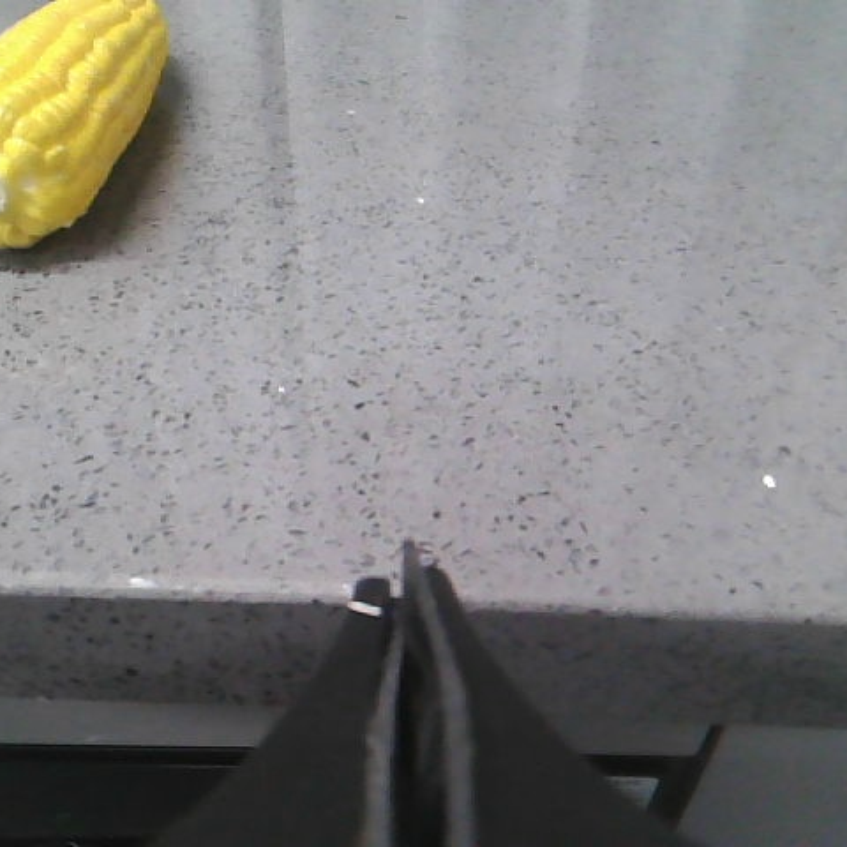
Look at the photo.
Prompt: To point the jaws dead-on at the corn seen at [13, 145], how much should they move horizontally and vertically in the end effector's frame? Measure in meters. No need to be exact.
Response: 0.10 m left, 0.05 m up

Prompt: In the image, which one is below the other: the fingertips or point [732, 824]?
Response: point [732, 824]

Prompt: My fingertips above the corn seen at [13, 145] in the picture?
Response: no

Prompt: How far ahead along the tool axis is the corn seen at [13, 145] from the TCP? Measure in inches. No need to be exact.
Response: 5 in

